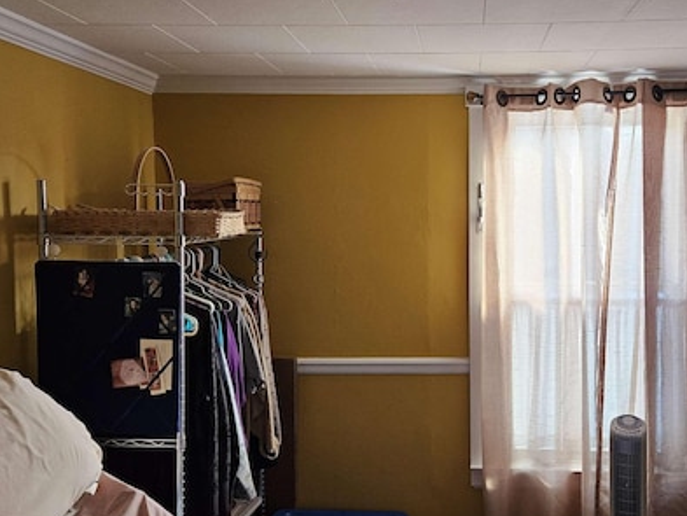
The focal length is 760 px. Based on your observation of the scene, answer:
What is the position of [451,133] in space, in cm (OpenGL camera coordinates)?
(50, 56, -341)

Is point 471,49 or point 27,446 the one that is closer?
point 27,446

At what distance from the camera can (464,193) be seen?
11.2 feet

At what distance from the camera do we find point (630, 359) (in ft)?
10.6

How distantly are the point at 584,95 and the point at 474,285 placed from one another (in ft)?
3.17

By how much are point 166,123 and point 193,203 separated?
64 centimetres

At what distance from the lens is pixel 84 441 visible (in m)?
1.97

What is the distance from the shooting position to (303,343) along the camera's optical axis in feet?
11.6

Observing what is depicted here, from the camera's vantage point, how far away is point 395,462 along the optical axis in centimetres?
352

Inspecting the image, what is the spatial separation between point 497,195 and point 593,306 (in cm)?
65

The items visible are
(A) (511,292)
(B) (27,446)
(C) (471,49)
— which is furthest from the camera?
(A) (511,292)

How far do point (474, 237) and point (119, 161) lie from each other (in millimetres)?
1560

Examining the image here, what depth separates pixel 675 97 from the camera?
312cm

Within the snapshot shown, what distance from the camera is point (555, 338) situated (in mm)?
3288

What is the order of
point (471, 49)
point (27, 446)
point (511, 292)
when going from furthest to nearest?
point (511, 292) → point (471, 49) → point (27, 446)

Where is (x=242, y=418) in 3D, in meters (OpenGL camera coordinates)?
(-0.39, -0.63, -2.99)

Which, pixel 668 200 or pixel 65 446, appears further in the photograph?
pixel 668 200

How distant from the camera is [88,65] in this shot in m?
2.97

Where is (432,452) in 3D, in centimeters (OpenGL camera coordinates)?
(42, -90, -349)

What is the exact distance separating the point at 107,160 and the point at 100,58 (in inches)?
15.9

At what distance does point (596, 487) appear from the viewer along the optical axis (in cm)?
323

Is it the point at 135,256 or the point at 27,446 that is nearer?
the point at 27,446

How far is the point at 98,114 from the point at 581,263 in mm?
2098
